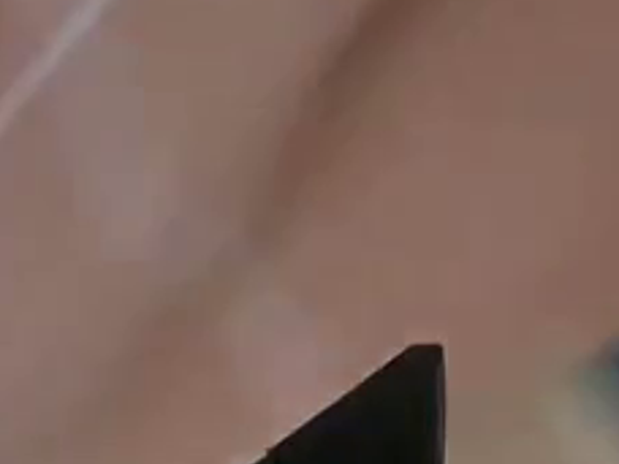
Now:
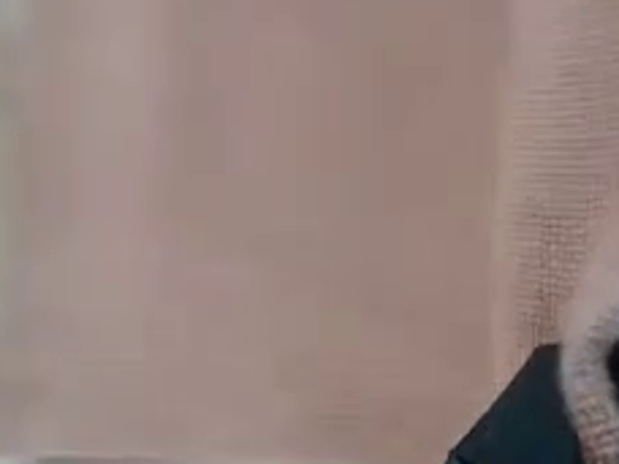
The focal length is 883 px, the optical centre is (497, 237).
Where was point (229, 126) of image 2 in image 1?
[58, 205]
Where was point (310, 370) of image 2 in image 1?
[215, 421]
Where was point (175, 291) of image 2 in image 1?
[58, 372]
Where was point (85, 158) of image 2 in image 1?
out of view
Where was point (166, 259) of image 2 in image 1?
[39, 343]
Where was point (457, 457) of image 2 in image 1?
on the gripper
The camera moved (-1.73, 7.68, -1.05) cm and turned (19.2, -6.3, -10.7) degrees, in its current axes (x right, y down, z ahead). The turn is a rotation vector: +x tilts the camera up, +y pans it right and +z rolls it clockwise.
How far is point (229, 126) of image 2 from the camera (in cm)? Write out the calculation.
Match in image 1: (58, 205)
Lens distortion: small
With the camera's turn undone = (58, 205) rotated by (-19.2, 6.3, 10.7) degrees = (148, 429)
Shift in y = 429 - 126 = 303 px
Pixels from centre = 429 - 237 = 192 px
Depth = (focal length * move down - pixels from centre * move ahead) / shift = (883 * 7.68 - 192 * (-1.05)) / 303 = (6781.44 - (-201.6)) / 303 = 6983.04 / 303 = 23.0 cm
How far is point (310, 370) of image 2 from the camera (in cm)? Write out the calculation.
Match in image 1: (215, 421)
Lens distortion: small
With the camera's turn undone = (215, 421) rotated by (-19.2, 6.3, 10.7) degrees = (230, 697)
Shift in y = 697 - 370 = 327 px
Pixels from centre = 697 - 237 = 460 px
Depth = (focal length * move down - pixels from centre * move ahead) / shift = (883 * 7.68 - 460 * (-1.05)) / 327 = (6781.44 - (-483)) / 327 = 7264.44 / 327 = 22.2 cm
